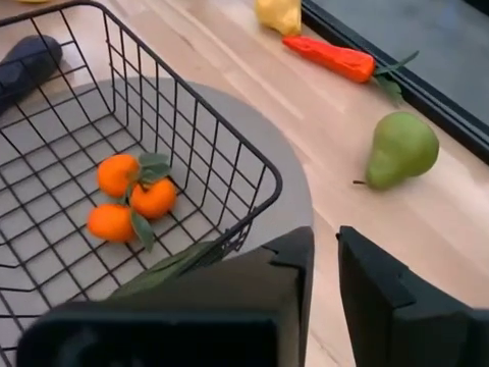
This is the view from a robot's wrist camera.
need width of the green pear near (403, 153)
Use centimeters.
7.8 centimeters

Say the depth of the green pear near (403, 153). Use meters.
0.385 meters

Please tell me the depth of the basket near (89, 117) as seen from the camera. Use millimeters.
402 millimeters

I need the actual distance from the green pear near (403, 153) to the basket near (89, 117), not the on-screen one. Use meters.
0.386 meters

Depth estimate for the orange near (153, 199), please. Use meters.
0.329 meters

